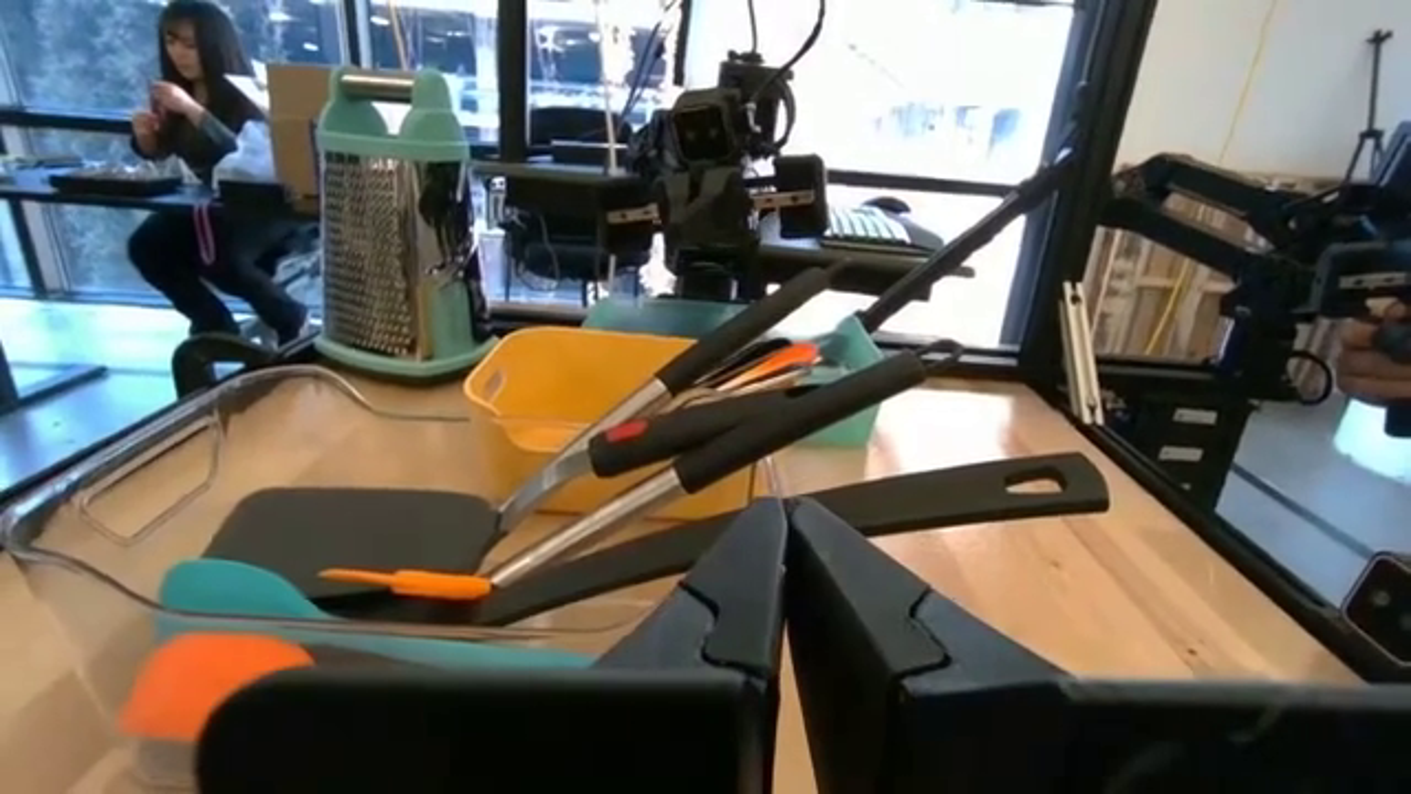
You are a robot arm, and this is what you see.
[request] Can you see whether the yellow bin at [556, 376] or the grater at [404, 296] is farther from the camera?
[a] the grater
[b] the yellow bin
[reply] a
[request] Roughly how long would you say the grater at [404, 296] is?
[a] 101.7 cm
[b] 24.7 cm
[c] 50.1 cm
[reply] b
[request] I'd like to know the width of the grater at [404, 296].
[a] 26.3 cm
[b] 3.1 cm
[c] 6.4 cm
[d] 13.0 cm
[reply] d
[request] Using depth, how far is the grater at [404, 296] from the yellow bin at [556, 376]?
[a] 19.2 cm
[b] 13.4 cm
[c] 9.3 cm
[reply] a
